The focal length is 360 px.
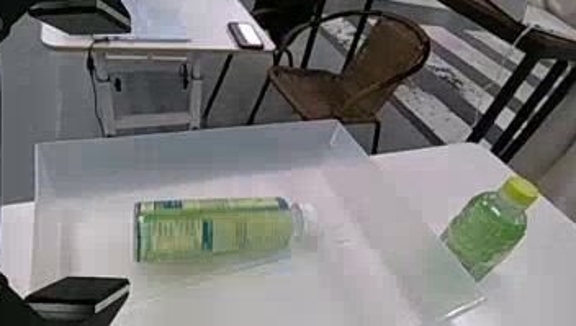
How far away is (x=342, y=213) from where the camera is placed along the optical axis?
0.460 metres

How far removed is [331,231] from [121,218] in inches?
9.34

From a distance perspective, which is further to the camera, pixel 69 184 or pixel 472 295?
pixel 69 184

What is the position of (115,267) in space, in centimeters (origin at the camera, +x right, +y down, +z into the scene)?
(-16.3, 9.9, 34.1)

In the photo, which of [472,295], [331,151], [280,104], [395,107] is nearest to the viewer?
[472,295]

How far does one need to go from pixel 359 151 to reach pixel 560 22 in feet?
3.739

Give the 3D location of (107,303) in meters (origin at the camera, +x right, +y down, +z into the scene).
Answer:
(-0.067, 0.052, 0.134)

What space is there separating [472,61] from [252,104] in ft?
9.328

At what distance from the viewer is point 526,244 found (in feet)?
1.657

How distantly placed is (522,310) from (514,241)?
0.133m

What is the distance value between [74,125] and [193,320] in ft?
5.476

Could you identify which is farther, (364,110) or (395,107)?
(395,107)

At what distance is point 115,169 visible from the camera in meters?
0.374

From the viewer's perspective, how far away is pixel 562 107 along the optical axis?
1.253 m

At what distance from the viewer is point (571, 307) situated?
435 millimetres

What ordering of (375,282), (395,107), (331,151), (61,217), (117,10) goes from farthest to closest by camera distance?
(395,107)
(331,151)
(375,282)
(61,217)
(117,10)

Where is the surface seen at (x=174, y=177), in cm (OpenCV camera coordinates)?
(-13.1, 1.7, 41.5)

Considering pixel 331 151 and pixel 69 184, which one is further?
pixel 331 151

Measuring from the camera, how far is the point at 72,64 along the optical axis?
6.768 feet

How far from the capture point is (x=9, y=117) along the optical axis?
164.1 centimetres

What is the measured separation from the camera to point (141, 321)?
31.1cm

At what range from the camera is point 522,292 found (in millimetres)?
435

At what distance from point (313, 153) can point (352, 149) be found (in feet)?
0.214
